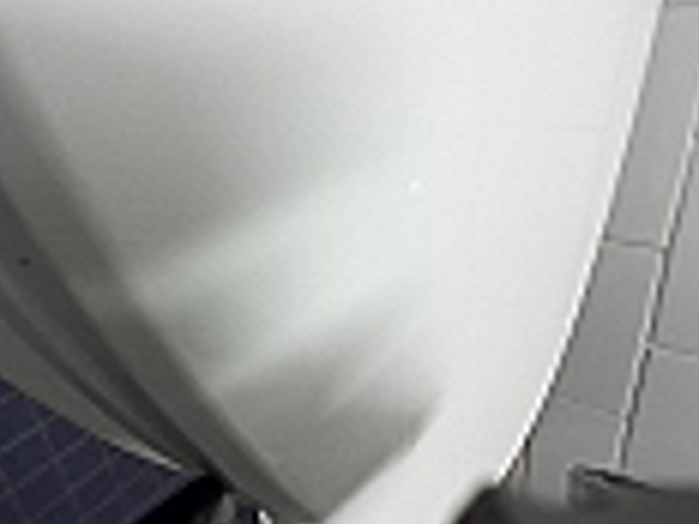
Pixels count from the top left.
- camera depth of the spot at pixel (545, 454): 559 millimeters
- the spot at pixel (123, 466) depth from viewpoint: 665 millimeters
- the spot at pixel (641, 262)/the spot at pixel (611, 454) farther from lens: the spot at pixel (611, 454)
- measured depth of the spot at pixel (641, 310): 454 millimeters
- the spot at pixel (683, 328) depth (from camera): 440 millimeters
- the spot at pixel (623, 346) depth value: 473 millimeters
